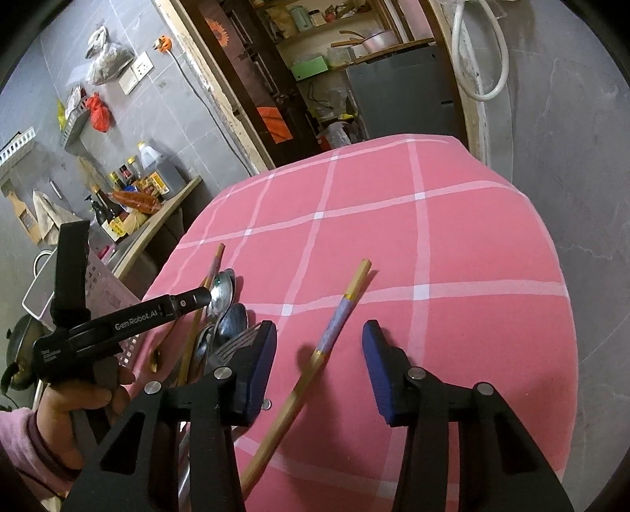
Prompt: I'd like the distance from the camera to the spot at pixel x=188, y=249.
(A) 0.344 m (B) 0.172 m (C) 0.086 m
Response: (A) 0.344 m

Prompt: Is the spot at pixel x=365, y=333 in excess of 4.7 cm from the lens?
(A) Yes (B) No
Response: (A) Yes

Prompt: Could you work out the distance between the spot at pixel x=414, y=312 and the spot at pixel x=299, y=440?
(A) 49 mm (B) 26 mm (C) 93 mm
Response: (C) 93 mm

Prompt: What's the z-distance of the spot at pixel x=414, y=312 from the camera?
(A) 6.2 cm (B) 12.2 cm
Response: (B) 12.2 cm

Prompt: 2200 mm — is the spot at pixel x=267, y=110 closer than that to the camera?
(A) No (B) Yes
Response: (B) Yes

